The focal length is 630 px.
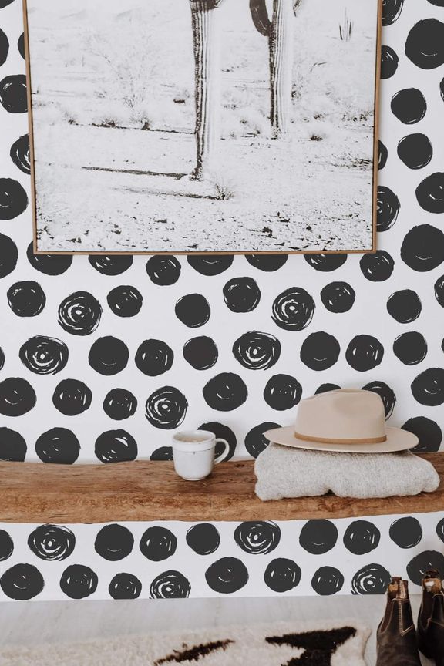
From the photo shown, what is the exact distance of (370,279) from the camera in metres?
1.96

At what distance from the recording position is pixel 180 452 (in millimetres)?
1708

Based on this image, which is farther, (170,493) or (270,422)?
(270,422)

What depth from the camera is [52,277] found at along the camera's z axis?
6.37 ft

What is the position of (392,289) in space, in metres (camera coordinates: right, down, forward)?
(0.53, -0.14, 1.96)

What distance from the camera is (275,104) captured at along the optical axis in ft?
6.07

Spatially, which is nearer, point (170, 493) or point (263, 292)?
point (170, 493)

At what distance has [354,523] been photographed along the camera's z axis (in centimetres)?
203

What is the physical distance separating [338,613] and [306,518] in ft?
1.80

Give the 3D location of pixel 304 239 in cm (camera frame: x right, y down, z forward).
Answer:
(25, -28, 190)

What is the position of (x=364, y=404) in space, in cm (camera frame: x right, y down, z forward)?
(40, 20, 174)

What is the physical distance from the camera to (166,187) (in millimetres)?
1875

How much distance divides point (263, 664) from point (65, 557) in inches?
29.1

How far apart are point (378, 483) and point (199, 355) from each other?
26.9 inches

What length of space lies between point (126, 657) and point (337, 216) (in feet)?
4.56

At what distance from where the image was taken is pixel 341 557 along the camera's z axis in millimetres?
2045

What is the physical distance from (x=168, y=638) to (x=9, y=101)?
1.63 m

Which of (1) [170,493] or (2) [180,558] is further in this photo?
(2) [180,558]

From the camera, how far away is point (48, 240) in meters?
1.89

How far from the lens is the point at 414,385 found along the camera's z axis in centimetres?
199

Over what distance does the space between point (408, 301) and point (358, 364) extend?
0.83ft
